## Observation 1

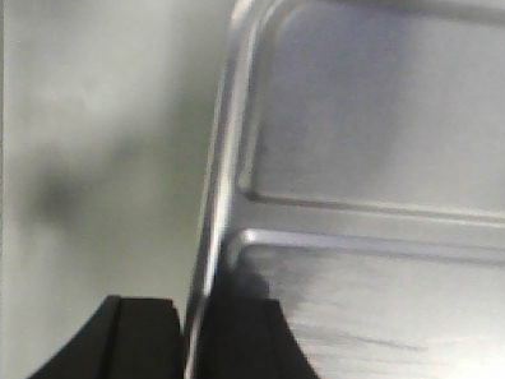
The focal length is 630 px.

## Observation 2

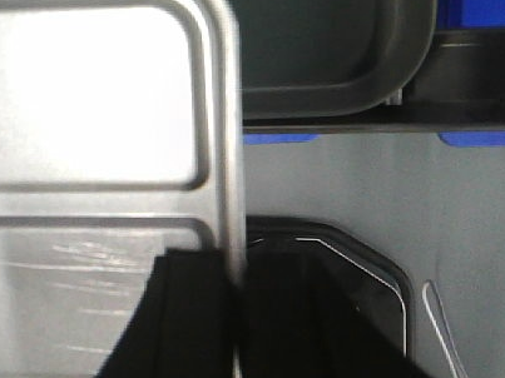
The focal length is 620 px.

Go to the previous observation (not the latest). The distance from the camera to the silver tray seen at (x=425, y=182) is 5.2 inches.
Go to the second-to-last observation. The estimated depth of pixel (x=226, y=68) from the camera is 4.7 inches.
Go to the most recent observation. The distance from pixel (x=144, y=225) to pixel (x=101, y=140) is 0.8 inches.
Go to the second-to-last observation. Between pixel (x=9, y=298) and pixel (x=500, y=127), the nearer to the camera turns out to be pixel (x=500, y=127).
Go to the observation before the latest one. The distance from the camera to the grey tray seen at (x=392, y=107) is 5.0 inches.
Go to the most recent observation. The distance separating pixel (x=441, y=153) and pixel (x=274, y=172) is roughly 10.3 inches.
